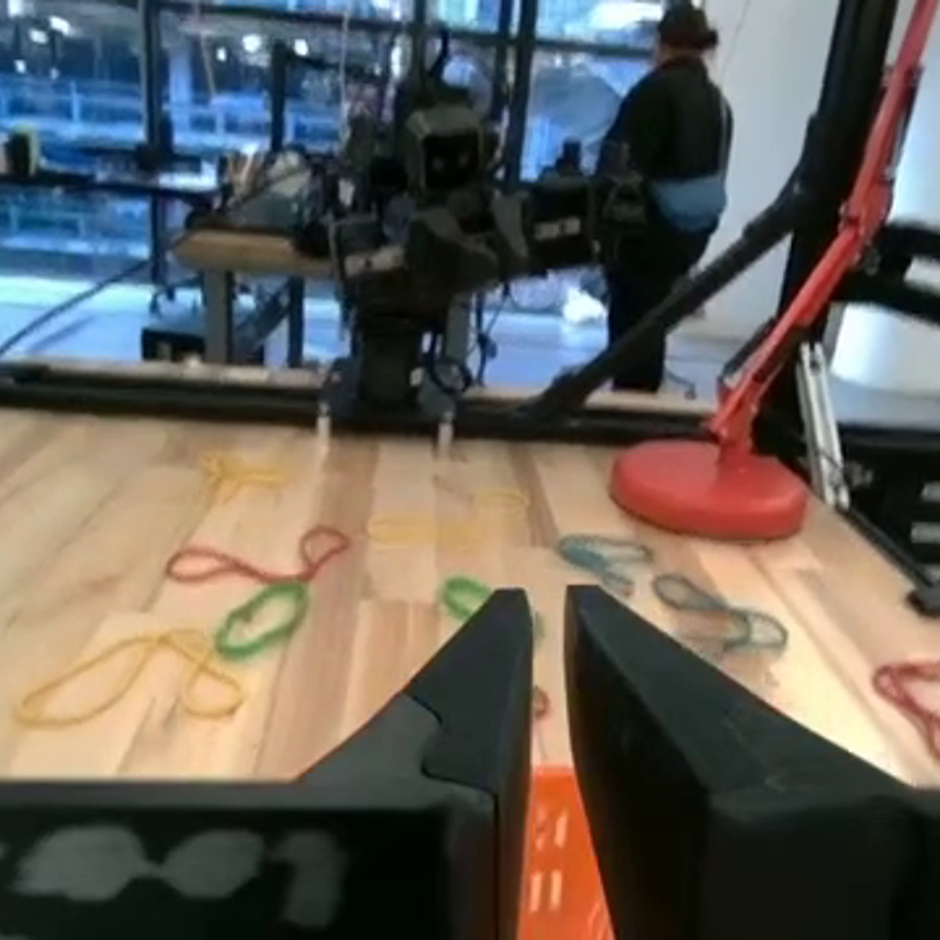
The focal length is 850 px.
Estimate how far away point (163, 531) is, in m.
0.542
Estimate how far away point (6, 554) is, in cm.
49.5
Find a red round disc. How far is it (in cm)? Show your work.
Pixel: (714, 497)
Endpoints: (611, 477), (808, 503)
Span in the image = √((808 − 611)² + (503 − 477)²) = 199 px
Physical span ≈ 14.6 cm
Distance from the camera = focal length × physical span ÷ span in the image = 850 × 14.6 ÷ 199 = 62.4 cm
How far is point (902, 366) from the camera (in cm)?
408.4
